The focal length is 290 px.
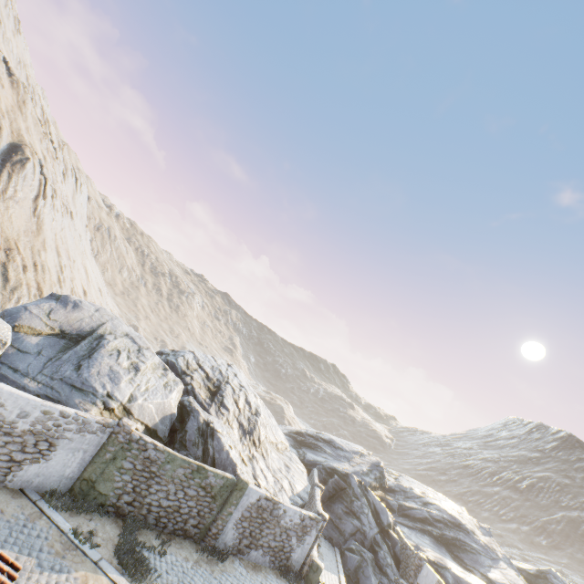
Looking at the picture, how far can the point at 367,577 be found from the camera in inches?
809

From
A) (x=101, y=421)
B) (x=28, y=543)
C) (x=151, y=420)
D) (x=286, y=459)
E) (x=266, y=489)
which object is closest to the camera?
(x=28, y=543)

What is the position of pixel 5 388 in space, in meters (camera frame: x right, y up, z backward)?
(-9.77, -3.29, -9.97)

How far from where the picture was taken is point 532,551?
68.4 meters

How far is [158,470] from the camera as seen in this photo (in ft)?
42.2

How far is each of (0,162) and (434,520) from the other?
5641 cm

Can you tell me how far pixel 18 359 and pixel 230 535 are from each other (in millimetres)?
12533

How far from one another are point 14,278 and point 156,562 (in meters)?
25.7

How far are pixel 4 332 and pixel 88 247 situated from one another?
6566cm

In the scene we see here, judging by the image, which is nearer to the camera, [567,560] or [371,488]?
[371,488]

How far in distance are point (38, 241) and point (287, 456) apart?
33320 mm

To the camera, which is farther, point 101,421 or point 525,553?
point 525,553

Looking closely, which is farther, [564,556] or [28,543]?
[564,556]

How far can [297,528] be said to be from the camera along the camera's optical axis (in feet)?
52.2

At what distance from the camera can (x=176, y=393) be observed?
690 inches

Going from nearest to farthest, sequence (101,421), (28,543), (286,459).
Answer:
(28,543)
(101,421)
(286,459)

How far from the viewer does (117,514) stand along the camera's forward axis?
12.2 metres

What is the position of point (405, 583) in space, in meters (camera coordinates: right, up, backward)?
(8.07, -20.72, -20.75)

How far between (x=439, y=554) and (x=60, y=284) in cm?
4539

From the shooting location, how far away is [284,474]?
74.1 feet

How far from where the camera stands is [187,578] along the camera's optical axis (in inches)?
448

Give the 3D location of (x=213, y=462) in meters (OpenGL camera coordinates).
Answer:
(-4.34, -9.36, -16.06)

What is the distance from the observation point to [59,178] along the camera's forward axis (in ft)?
137
